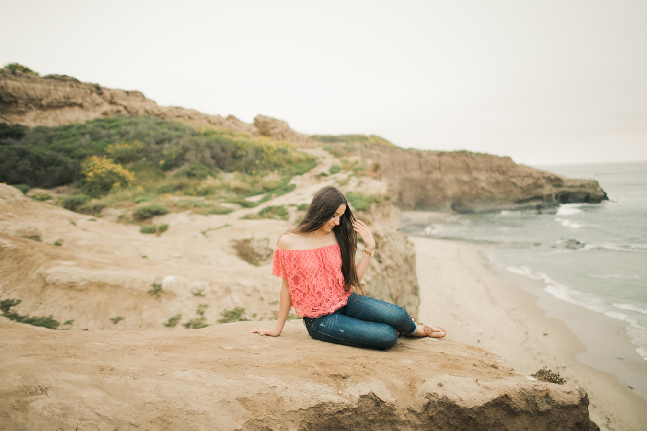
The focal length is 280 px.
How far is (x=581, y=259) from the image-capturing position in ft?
47.7

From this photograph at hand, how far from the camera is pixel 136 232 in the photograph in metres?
7.19

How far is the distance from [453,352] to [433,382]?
0.90 meters

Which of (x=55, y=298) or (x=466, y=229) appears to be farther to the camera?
(x=466, y=229)

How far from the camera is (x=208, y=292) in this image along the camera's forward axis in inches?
181

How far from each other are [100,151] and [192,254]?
12.2 m

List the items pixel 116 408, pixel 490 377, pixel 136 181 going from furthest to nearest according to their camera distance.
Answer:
pixel 136 181
pixel 490 377
pixel 116 408

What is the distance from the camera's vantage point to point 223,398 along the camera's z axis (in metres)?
1.64

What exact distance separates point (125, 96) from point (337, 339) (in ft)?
97.0

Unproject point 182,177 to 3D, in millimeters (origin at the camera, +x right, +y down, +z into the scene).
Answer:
(-6475, -1726, 12961)

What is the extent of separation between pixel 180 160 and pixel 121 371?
14978 millimetres

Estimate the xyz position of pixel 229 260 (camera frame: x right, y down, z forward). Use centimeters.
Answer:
(-226, 108, 683)

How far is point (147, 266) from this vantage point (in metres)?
5.04

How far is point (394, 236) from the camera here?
31.6 ft

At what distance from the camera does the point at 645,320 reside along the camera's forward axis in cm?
840

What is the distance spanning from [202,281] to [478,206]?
1404 inches

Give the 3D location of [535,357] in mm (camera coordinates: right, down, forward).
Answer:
(5503, 3696, 7348)

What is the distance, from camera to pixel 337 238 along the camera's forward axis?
9.29 ft

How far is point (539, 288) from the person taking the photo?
38.3ft

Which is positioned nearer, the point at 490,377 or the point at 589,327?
the point at 490,377

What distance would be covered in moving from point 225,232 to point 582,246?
20.5m

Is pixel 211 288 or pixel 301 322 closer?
pixel 301 322

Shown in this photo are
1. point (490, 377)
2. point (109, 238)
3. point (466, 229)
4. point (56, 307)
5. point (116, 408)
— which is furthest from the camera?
point (466, 229)
